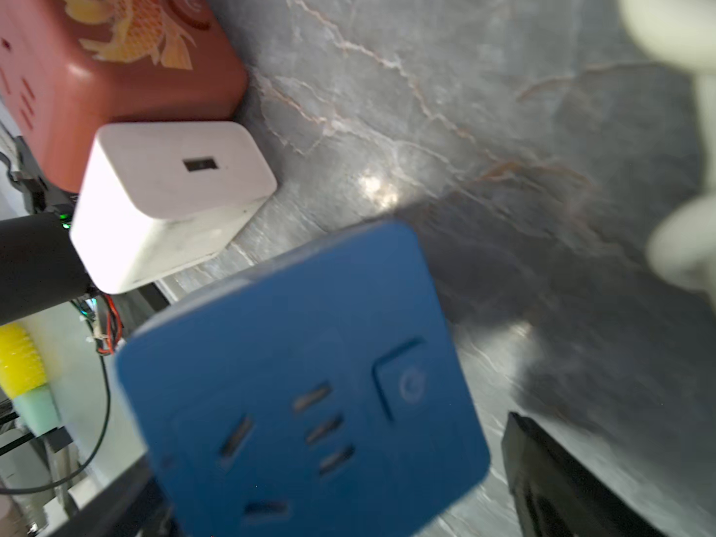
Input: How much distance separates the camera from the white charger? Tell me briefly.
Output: It's 10 cm away.
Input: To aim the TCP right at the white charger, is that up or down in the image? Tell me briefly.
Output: Go up to aim at the white charger.
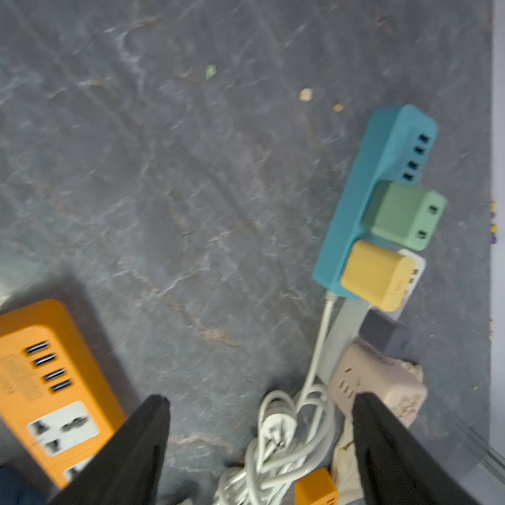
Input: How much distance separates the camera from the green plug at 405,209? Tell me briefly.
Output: It's 21 cm away.
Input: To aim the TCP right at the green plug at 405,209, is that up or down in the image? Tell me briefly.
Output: Go up to aim at the green plug at 405,209.
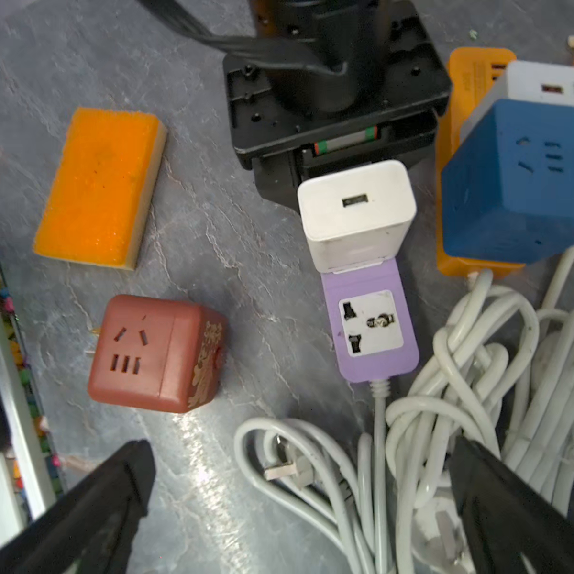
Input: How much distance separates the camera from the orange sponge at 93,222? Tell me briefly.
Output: It's 23 cm away.
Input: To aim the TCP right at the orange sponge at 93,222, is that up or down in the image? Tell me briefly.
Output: Go up to aim at the orange sponge at 93,222.
